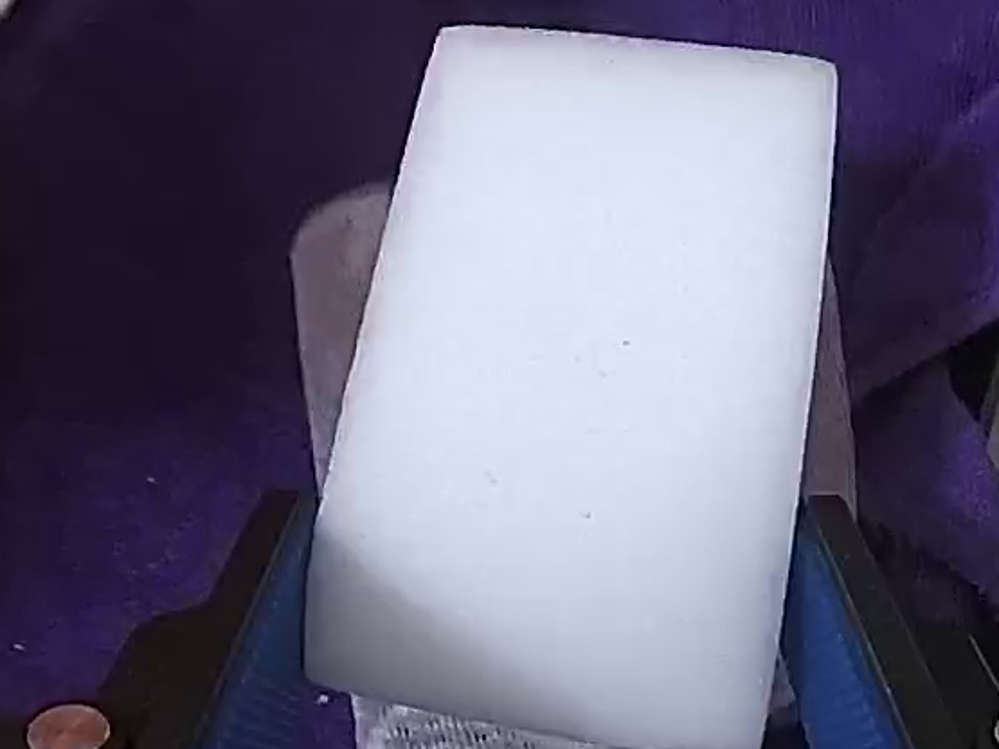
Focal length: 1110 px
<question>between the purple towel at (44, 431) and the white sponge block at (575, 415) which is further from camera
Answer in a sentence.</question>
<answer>Ranking the purple towel at (44, 431) and the white sponge block at (575, 415) by depth, the farther comes out as the purple towel.</answer>
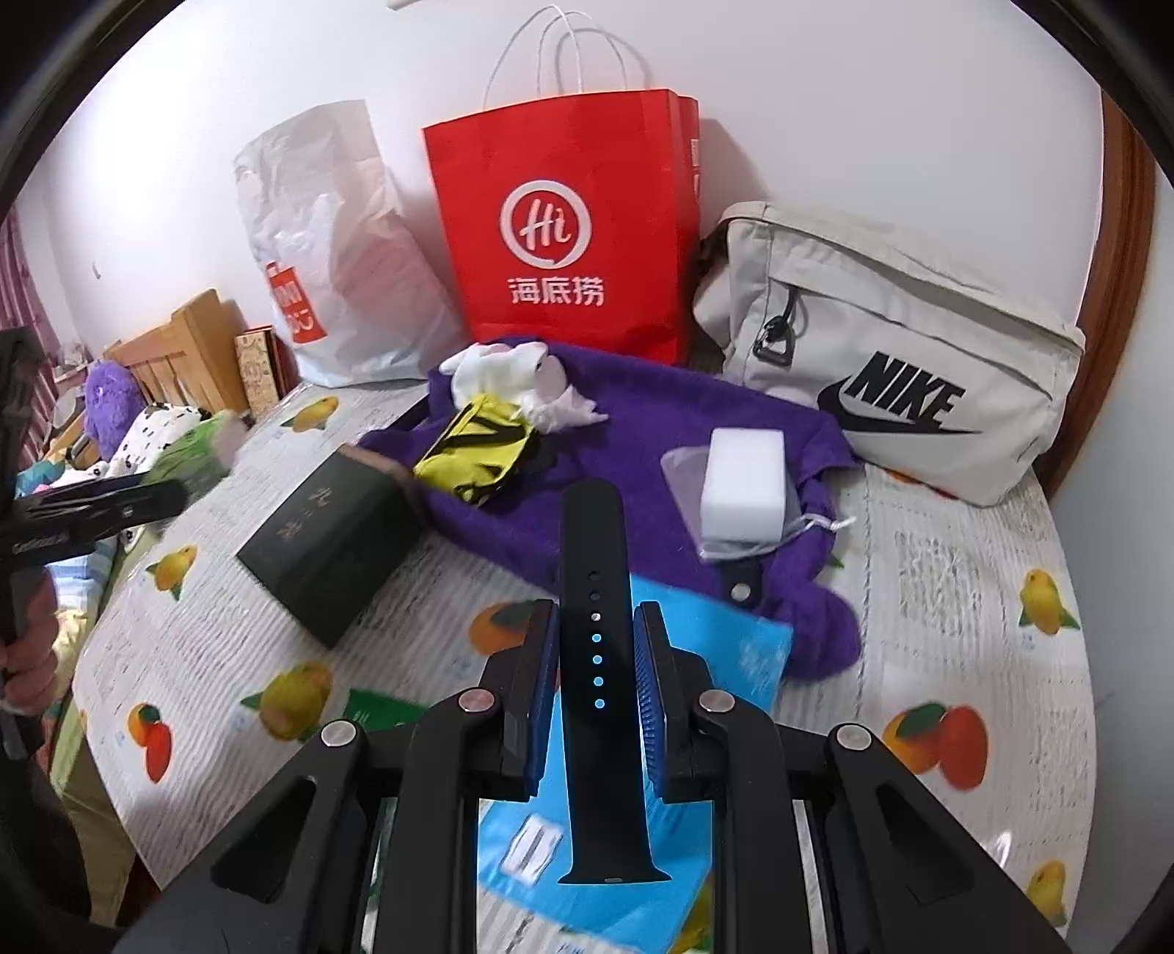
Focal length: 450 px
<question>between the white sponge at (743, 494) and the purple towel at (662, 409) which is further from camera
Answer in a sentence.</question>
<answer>Ranking the white sponge at (743, 494) and the purple towel at (662, 409) by depth, the farther comes out as the purple towel.</answer>
